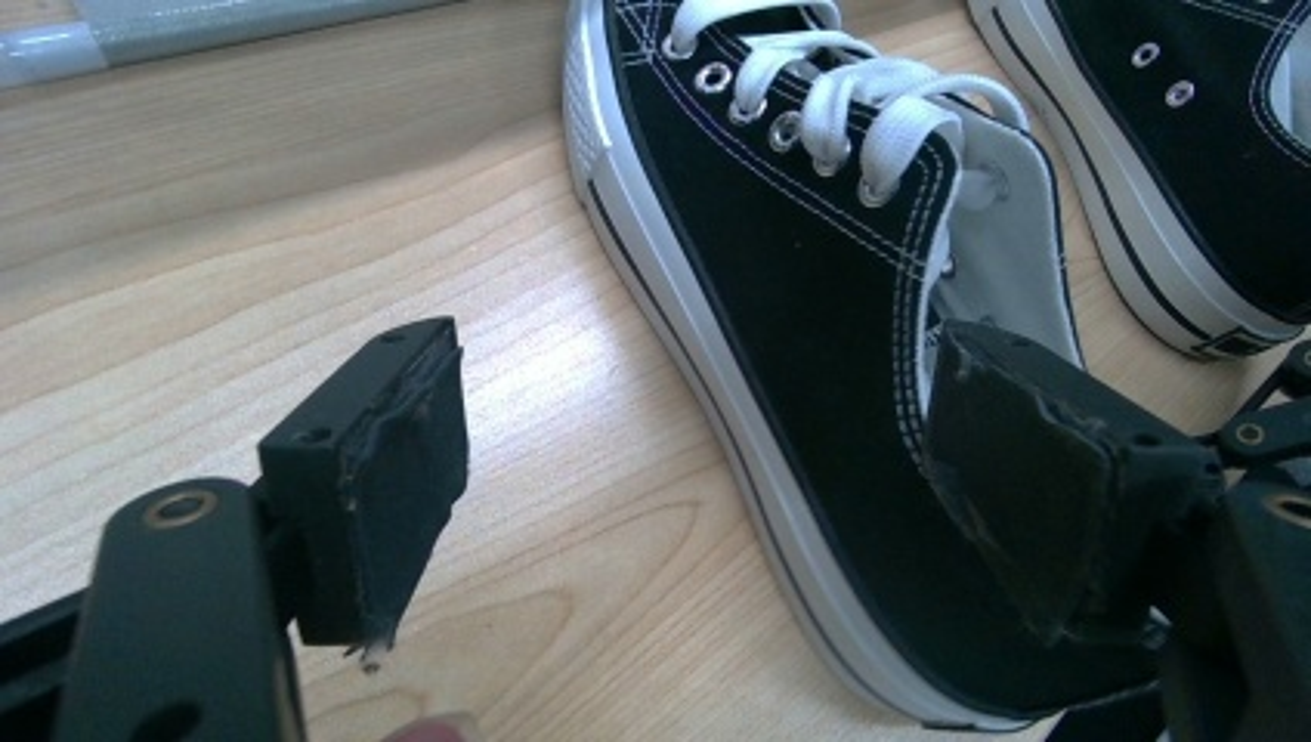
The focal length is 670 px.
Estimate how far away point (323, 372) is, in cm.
16.3
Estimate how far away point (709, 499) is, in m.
0.178
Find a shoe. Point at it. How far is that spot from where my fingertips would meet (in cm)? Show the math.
Where the fingertips would meet: pixel (685, 342), depth ≈ 10.8 cm
Shoe: pixel (820, 208), depth ≈ 15.9 cm
Forward = object depth − fingertip depth = 15.9 − 10.8 = 5.1 cm
Right of the fingertips ≈ 3.4 cm
Down from the fingertips ≈ -3.4 cm
Distance = √(forward² + right² + down²) = √(5.1² + 3.4² + (-3.4)²) = 7.0 cm
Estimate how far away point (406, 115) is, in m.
0.201
